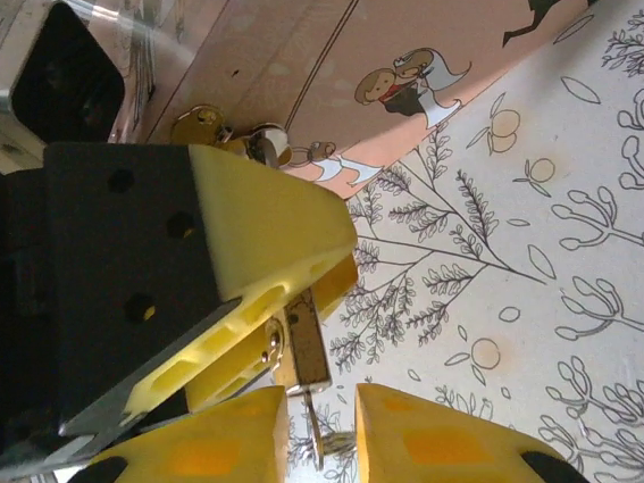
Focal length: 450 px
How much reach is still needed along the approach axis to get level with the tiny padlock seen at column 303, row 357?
About 8 millimetres

